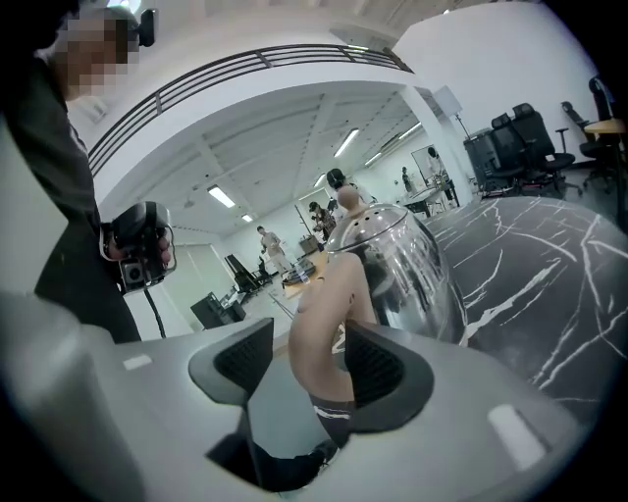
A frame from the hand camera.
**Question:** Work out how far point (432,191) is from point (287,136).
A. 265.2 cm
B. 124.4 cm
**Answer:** A. 265.2 cm

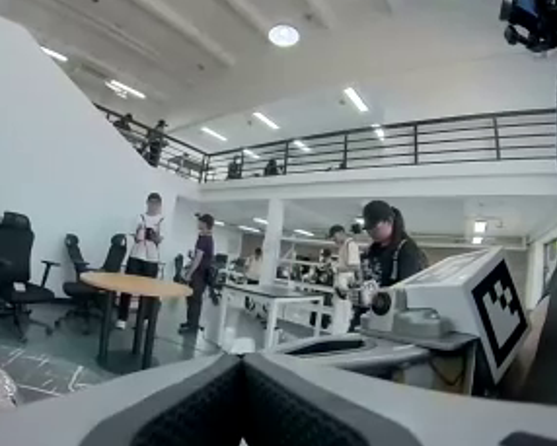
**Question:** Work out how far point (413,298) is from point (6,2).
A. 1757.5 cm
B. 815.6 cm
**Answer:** B. 815.6 cm

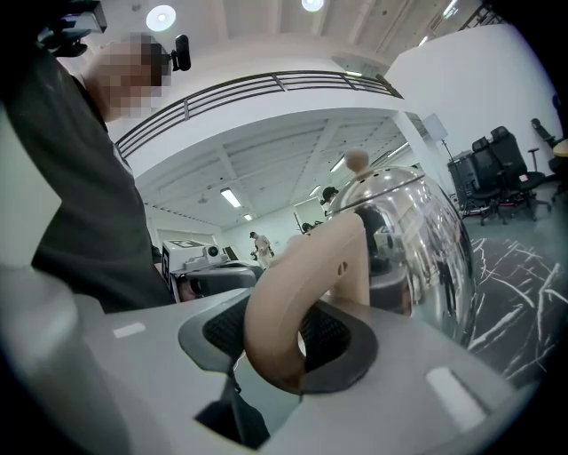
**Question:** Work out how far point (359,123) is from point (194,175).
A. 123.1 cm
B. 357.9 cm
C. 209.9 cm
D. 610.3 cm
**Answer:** B. 357.9 cm

